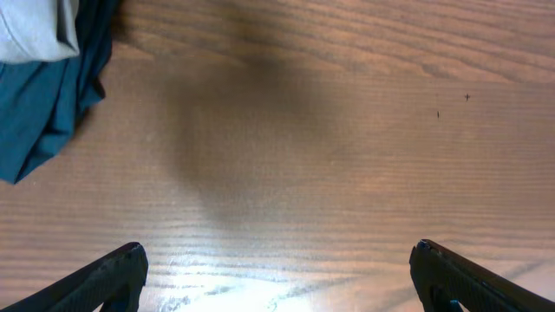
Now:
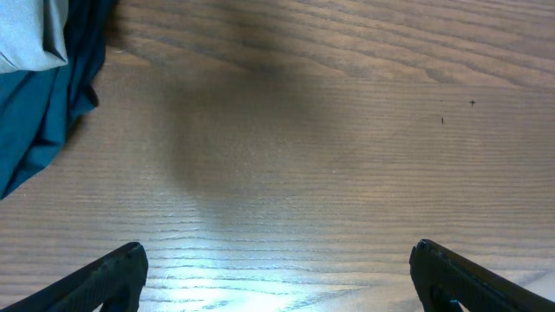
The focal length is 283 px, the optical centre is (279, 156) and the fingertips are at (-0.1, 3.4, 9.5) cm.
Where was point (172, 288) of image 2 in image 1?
[175, 274]
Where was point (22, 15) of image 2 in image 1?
[38, 7]
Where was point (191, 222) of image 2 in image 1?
[194, 211]
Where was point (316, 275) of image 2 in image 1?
[315, 263]
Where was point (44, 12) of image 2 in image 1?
[58, 5]
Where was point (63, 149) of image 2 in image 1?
[72, 139]
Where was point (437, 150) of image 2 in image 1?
[433, 143]
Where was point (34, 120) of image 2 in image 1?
[45, 109]
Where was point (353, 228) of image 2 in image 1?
[351, 218]
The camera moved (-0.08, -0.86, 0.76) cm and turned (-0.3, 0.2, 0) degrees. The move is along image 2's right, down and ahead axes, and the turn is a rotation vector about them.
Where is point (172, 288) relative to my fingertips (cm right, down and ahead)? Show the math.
In image 1: (175, 274)
Lens distortion: small
Without the rotation = (175, 274) rotated by (0.3, -0.2, 0) degrees = (174, 272)
Shift in y = 272 - 288 = -16 px
Pixels from centre = 272 - 156 = 116 px
Depth = (focal length * move down - pixels from centre * move ahead) / shift = (283 * (-0.86) - 116 * 0.76) / (-16) = (-243.38 - 88.16) / (-16) = -331.54 / (-16) = 20.7 cm
Right of the camera ~ -8.0 cm
Down from the camera ~ 9.7 cm
From the fingertips = (right, down, depth) - fingertips = (-8.0, 9.7, 20.7) - (-0.1, 3.4, 9.5) = (-7.9, 6.3, 11.2) cm
Between the fingers? no
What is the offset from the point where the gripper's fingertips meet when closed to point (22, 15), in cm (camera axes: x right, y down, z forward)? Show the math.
In image 1: (38, 7)
Lens distortion: small
Without the rotation = (38, 7) rotated by (0.3, -0.2, 0) degrees = (36, 5)
Shift in x = 36 - 22 = 14 px
Pixels from centre = 36 - 279 = -243 px
Depth = (focal length * move right - pixels from centre * move ahead) / shift = (283 * (-0.08) - (-243) * 0.76) / 14 = (-22.64 - (-184.68)) / 14 = 162.04 / 14 = 11.6 cm
Right of the camera ~ -10.7 cm
Down from the camera ~ -5.9 cm
From the fingertips = (right, down, depth) - fingertips = (-10.7, -5.9, 11.6) - (-0.1, 3.4, 9.5) = (-10.6, -9.3, 2.1) cm
Between the fingers? no
